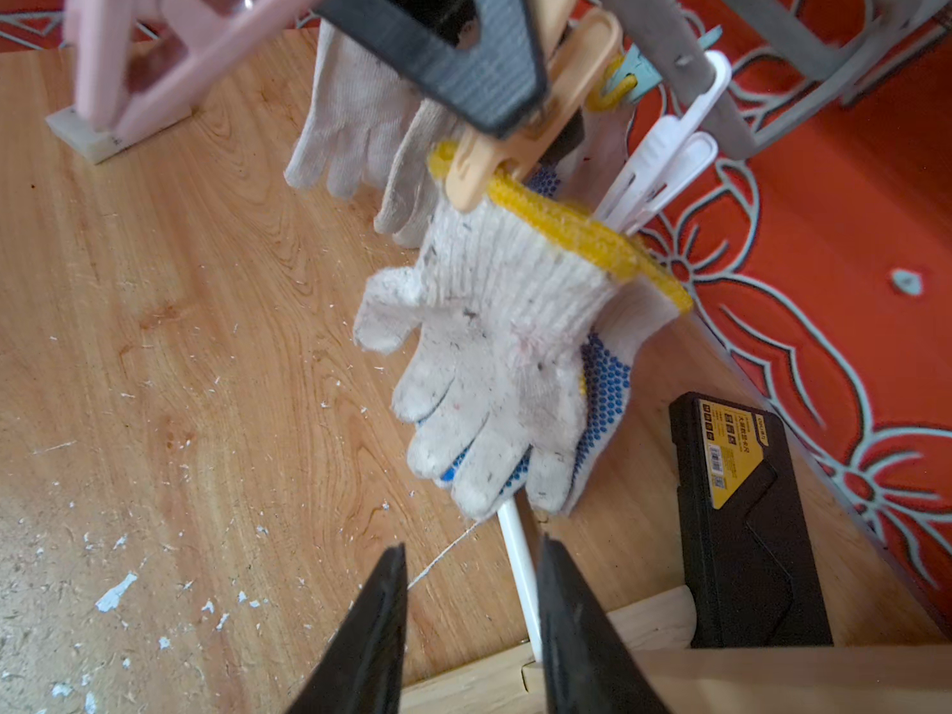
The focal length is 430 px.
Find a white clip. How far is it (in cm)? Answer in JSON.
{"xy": [675, 150], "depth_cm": 15.4}
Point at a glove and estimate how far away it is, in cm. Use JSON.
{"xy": [513, 278], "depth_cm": 11.8}
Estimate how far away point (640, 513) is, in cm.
31.9
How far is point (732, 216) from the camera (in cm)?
39.7
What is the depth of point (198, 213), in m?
0.368
